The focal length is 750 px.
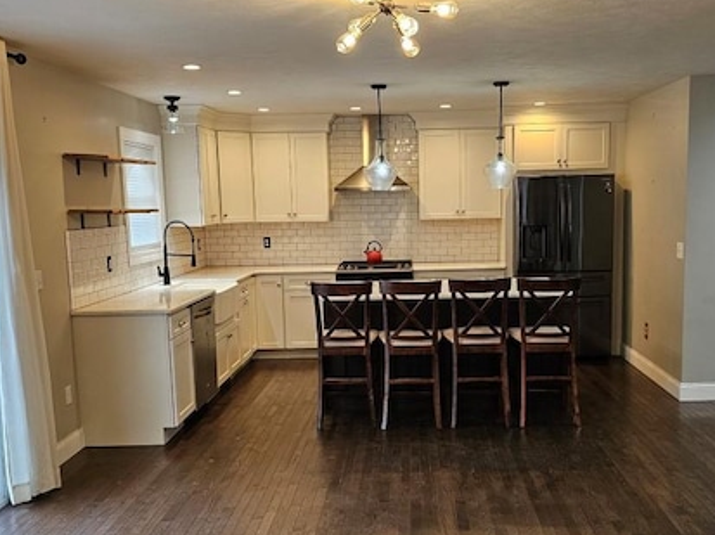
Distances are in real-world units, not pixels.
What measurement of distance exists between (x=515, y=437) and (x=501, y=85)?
8.69 feet

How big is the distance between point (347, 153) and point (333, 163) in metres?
0.18

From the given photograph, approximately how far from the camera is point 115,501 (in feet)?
13.0

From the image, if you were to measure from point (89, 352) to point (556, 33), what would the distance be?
336 cm

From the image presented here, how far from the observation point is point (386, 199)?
7683mm

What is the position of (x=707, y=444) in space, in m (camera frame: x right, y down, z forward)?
(2.17, 1.09, 4.42)

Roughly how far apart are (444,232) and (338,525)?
4.52 metres

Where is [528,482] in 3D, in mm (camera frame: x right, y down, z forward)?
(934, 1170, 3949)

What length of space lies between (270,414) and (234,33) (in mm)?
2790

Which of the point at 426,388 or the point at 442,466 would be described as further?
the point at 426,388

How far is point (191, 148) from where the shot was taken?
6874 millimetres

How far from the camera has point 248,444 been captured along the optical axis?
4.84m

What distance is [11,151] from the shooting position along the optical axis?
12.9ft

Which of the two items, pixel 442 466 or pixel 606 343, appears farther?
pixel 606 343

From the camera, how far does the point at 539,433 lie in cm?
478

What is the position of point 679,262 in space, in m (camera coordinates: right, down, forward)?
(2.43, -0.04, 5.46)

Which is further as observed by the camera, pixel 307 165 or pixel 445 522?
pixel 307 165

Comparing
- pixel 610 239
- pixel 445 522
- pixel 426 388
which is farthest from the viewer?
pixel 610 239

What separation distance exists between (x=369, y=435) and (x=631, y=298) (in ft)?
10.4

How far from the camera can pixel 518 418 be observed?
16.8 feet

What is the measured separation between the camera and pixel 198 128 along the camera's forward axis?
270 inches

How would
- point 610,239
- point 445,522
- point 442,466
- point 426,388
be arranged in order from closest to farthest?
point 445,522, point 442,466, point 426,388, point 610,239

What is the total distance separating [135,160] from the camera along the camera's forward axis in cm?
586
